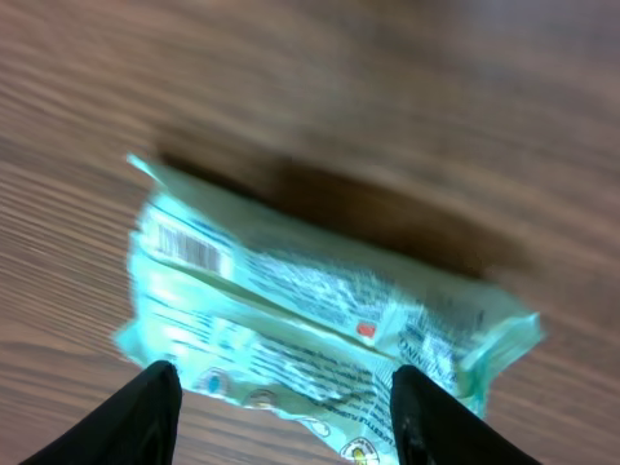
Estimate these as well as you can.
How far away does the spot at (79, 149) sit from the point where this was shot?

~14.0 cm.

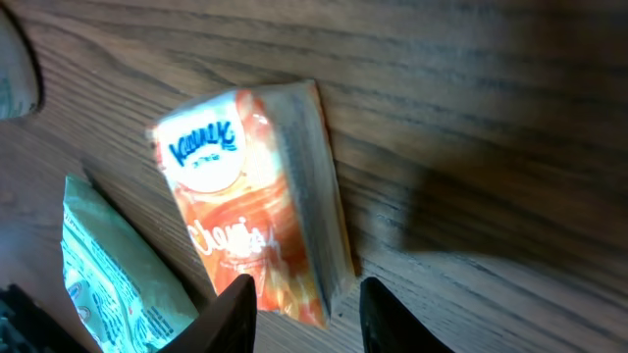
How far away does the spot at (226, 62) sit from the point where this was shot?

~10.9 cm.

